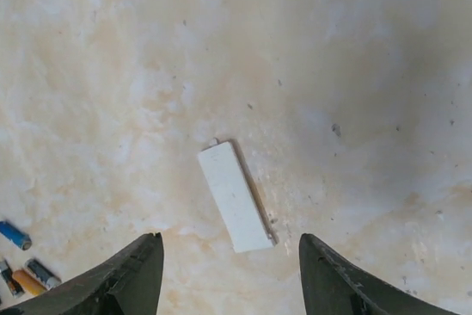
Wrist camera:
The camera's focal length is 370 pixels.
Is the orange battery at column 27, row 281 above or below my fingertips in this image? below
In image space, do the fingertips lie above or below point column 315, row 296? above
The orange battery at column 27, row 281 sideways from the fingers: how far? left by 8.1 inches
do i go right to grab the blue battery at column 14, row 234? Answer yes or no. no
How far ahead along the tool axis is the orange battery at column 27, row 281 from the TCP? 3.4 inches
